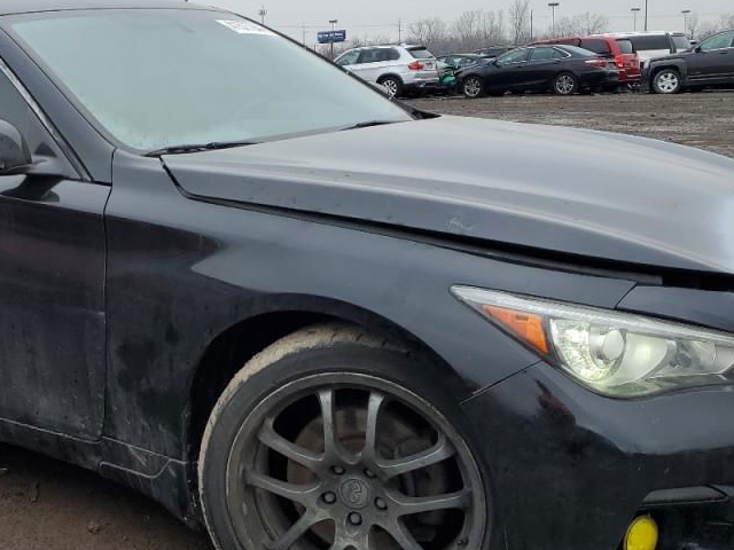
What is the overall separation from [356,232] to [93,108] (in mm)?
976

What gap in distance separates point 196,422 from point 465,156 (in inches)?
40.3

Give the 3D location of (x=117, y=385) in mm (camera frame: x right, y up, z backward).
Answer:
(-658, -293, -2922)

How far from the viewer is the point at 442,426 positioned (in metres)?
2.51

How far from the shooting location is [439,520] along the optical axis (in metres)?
2.62

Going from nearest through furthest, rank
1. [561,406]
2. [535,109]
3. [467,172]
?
[561,406]
[467,172]
[535,109]

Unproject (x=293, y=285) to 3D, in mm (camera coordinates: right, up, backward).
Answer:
(-173, -25, -2616)

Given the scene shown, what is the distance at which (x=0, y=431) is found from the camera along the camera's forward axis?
10.5ft

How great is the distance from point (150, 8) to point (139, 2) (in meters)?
0.07

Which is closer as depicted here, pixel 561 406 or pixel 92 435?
pixel 561 406

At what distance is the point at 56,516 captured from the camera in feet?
11.0

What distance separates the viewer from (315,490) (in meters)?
2.67

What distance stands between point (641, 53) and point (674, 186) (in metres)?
31.4

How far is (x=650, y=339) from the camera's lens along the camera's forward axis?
7.86 feet

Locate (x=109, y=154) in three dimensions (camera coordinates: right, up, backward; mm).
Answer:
(-694, 328, -2986)

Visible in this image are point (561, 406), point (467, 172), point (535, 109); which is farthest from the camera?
point (535, 109)

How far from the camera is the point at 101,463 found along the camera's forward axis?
3021mm

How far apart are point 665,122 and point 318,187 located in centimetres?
1594

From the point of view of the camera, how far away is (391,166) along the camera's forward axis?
2.92m

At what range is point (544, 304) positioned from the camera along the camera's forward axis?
7.95 feet

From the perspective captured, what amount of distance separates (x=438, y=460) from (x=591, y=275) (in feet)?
1.71

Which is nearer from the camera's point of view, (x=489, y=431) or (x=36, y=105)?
(x=489, y=431)

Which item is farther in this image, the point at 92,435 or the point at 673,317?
the point at 92,435
